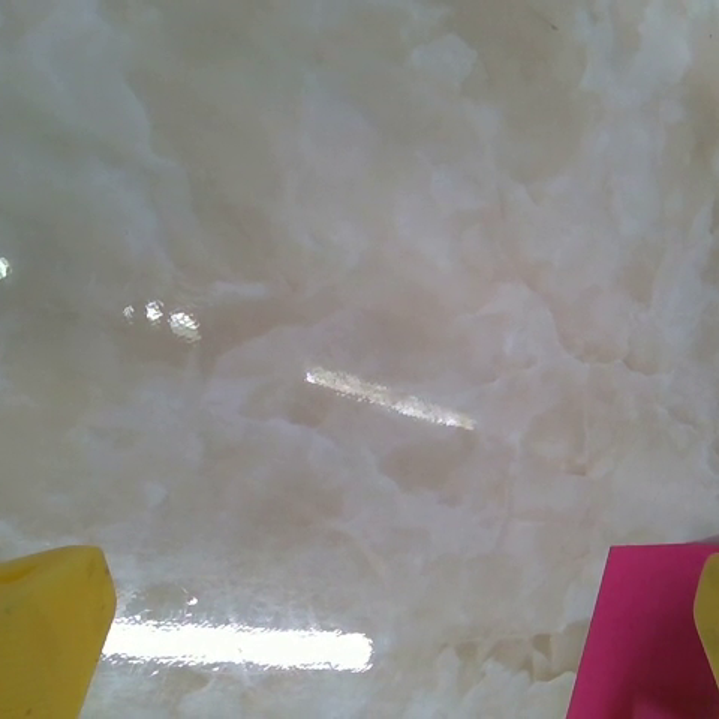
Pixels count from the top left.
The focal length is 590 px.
Lining the jaws up with the pink paper near (644,667) requires a translation of 107 millimeters right and 164 millimeters down.
The approach-axis offset between the TCP and the pink paper near (644,667) is 106 millimeters.
